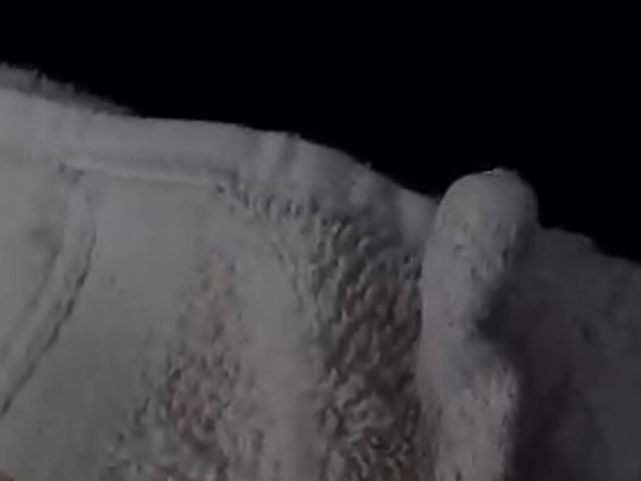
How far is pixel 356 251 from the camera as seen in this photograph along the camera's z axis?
150 millimetres

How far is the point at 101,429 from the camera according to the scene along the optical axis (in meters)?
0.164

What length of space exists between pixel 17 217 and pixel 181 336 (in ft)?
0.135

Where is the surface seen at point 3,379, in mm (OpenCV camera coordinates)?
(-47, 20, 179)

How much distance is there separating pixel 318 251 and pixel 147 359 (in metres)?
0.031

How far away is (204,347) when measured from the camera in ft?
0.523

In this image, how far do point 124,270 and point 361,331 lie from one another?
4.2 centimetres

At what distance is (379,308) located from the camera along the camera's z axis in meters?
0.147

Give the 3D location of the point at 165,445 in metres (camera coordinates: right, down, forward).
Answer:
(-0.020, 0.026, 0.157)

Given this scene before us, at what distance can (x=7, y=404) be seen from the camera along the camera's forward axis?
0.176 meters

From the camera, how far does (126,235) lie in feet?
0.572

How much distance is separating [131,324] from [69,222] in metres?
0.022

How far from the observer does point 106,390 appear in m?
0.166

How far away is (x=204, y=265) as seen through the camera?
0.163 meters

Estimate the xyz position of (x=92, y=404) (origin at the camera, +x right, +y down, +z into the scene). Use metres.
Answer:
(-0.031, 0.022, 0.167)

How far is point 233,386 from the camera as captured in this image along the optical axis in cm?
15.4

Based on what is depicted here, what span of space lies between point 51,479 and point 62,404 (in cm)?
1.1
